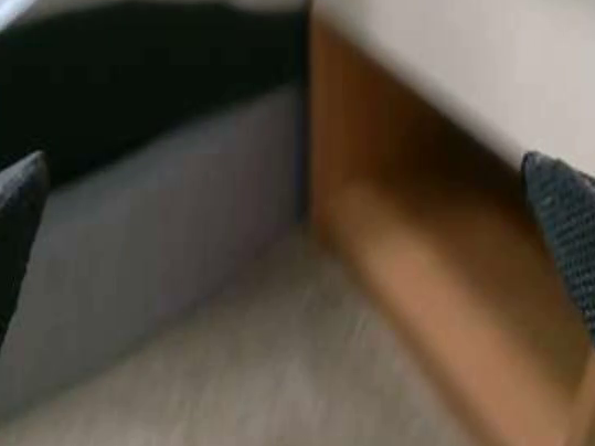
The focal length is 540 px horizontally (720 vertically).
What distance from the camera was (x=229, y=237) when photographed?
27.49 inches

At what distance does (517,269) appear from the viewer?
645 millimetres

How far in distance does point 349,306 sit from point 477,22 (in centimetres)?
33.1

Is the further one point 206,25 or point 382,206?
point 382,206

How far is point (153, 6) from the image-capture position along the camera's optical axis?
0.513 metres

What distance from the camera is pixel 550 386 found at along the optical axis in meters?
0.540

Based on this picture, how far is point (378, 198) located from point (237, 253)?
0.635ft

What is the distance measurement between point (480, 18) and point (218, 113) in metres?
0.328

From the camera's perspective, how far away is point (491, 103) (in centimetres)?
42.4

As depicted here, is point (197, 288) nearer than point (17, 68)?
No

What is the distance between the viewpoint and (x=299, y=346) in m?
0.638

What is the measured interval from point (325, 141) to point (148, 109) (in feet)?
0.761

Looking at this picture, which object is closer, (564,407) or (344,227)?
(564,407)

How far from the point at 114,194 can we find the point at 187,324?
0.156 metres

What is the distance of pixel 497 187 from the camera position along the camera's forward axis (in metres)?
0.748

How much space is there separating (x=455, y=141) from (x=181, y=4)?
17.74 inches

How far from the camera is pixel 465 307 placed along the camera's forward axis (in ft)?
1.974

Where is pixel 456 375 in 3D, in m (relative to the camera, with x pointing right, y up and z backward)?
(0.153, -0.111, -0.559)

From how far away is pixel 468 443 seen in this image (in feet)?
1.879

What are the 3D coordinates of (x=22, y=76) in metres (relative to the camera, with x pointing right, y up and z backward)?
(-0.254, 0.101, -0.464)

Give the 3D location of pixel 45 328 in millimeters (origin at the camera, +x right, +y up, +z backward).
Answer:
(-279, -88, -575)
